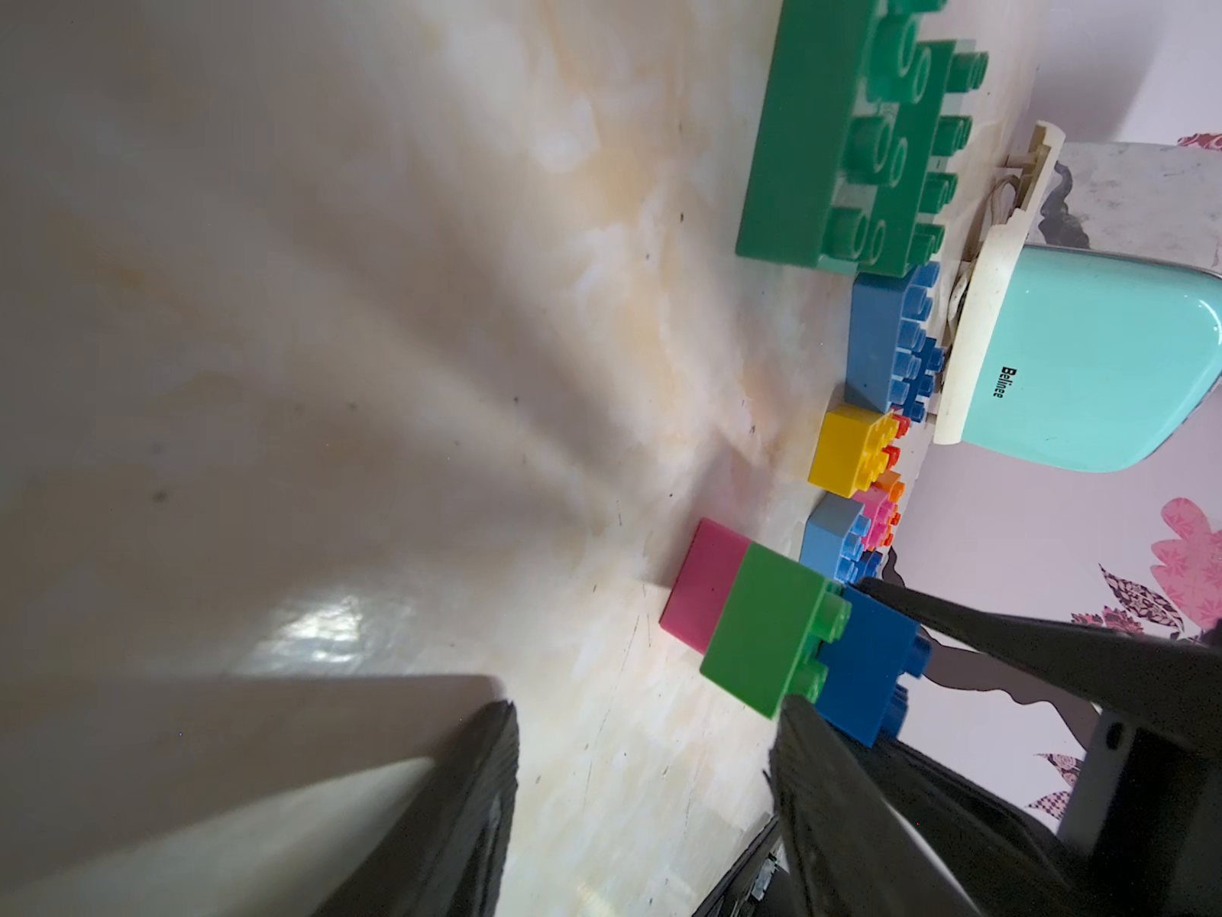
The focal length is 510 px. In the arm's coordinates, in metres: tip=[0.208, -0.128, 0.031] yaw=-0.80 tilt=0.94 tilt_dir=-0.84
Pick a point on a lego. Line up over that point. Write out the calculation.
Lego: pixel (783, 616)
Going straight down, the gripper lands at: (559, 672)
Error right in the image ≈ 0.039 m
Error up in the image ≈ 0.003 m
Image right, in the arm's axes = (cos(yaw), sin(yaw)) = (cos(-0.80), sin(-0.80)) = (0.697, -0.717)
Image up, in the arm's axes = (-sin(yaw), cos(yaw)) = (0.717, 0.697)
Move = error right * image right + error up * image up = 0.039 * (0.697, -0.717) + 0.003 * (0.717, 0.697) = (0.029, -0.026) m
New position = tip + move = (0.208, -0.128) + (0.029, -0.026) = (0.237, -0.154) m
Distance to move = sqrt(0.029^2 + (-0.026)^2) = 0.039 m
Lined up to begin with (within 0.02 m)? 0.039 >= 0.02, so no
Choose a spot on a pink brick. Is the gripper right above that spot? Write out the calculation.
Pink brick: pixel (718, 549)
Going straight down, the gripper lands at: (559, 672)
Error right in the image ≈ 0.050 m
Error up in the image ≈ 0.001 m
Image right, in the arm's axes = (cos(yaw), sin(yaw)) = (cos(-0.80), sin(-0.80)) = (0.697, -0.717)
Image up, in the arm's axes = (-sin(yaw), cos(yaw)) = (0.717, 0.697)
Move = error right * image right + error up * image up = 0.050 * (0.697, -0.717) + 0.001 * (0.717, 0.697) = (0.036, -0.035) m
New position = tip + move = (0.208, -0.128) + (0.036, -0.035) = (0.244, -0.163) m
Distance to move = sqrt(0.036^2 + (-0.035)^2) = 0.050 m
Lined up (within 0.02 m)? 0.050 >= 0.02, so no
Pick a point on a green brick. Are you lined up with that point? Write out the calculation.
Green brick: pixel (860, 84)
Going straight down, the gripper lands at: (559, 672)
Error right in the image ≈ 0.069 m
Error up in the image ≈ 0.099 m
Image right, in the arm's axes = (cos(yaw), sin(yaw)) = (cos(-0.80), sin(-0.80)) = (0.697, -0.717)
Image up, in the arm's axes = (-sin(yaw), cos(yaw)) = (0.717, 0.697)
Move = error right * image right + error up * image up = 0.069 * (0.697, -0.717) + 0.099 * (0.717, 0.697) = (0.119, 0.020) m
New position = tip + move = (0.208, -0.128) + (0.119, 0.020) = (0.327, -0.108) m
Distance to move = sqrt(0.119^2 + 0.020^2) = 0.121 m
Lined up (within 0.02 m)? 0.121 >= 0.02, so no
